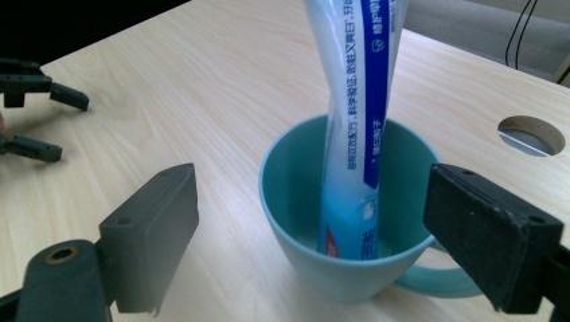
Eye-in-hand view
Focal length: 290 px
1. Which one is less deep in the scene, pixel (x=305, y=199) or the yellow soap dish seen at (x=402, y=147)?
No yellow soap dish in view, so I can't say.
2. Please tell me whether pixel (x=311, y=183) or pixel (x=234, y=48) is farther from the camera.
Pixel (x=234, y=48).
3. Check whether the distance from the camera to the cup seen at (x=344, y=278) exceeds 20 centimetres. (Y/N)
N.
